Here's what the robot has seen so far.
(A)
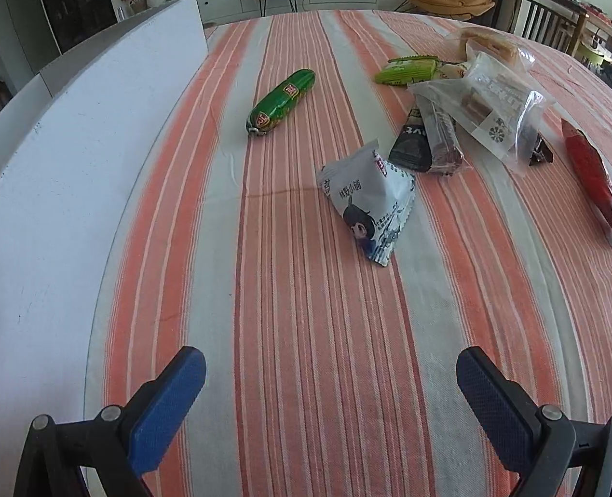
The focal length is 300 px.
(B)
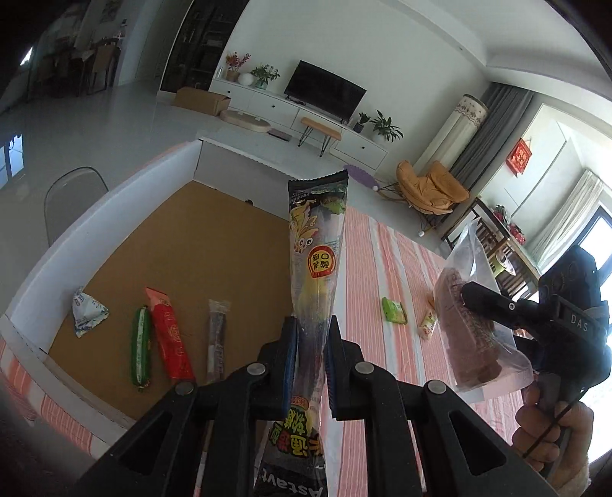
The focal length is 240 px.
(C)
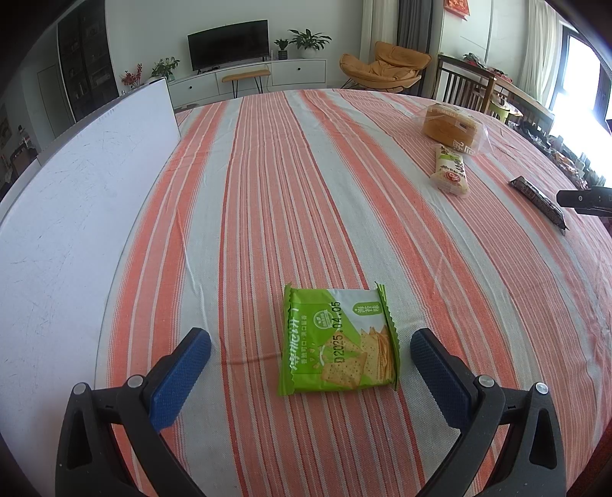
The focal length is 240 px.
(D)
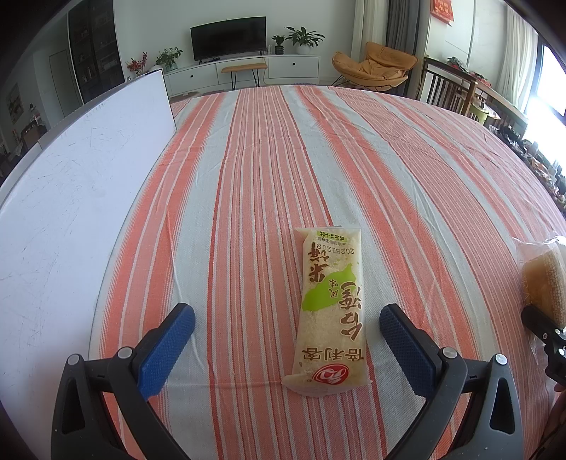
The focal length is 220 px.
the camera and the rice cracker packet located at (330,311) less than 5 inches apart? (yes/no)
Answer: yes
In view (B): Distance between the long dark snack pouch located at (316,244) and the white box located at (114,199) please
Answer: Straight line: 11.2 inches.
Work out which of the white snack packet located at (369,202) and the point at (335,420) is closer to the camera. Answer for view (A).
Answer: Closer: the point at (335,420)
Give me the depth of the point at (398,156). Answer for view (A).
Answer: Close to 7.3 inches.
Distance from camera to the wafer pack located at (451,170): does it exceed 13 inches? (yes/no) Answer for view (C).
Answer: no
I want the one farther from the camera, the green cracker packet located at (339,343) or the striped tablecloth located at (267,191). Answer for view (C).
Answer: Farther: the striped tablecloth
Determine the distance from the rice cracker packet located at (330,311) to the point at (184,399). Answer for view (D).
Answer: ~3.5 inches
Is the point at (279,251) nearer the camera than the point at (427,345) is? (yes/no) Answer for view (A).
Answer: no
